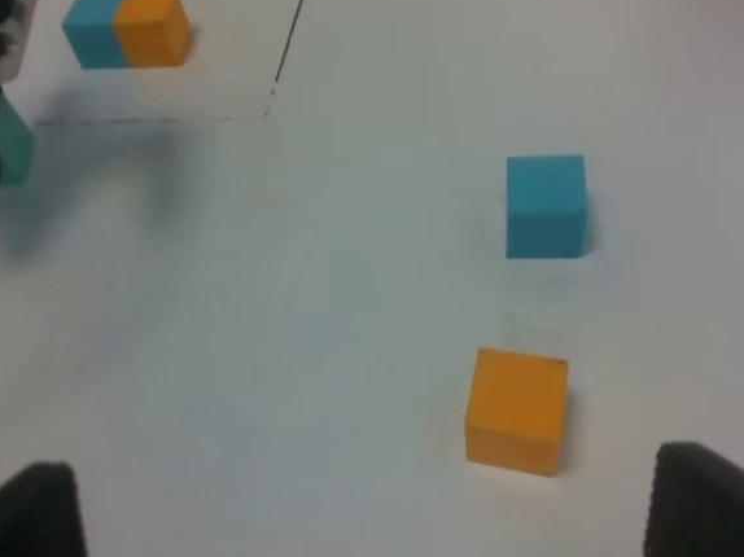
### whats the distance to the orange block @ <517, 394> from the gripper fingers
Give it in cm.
24.3 centimeters

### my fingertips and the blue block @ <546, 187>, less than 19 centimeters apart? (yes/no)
No

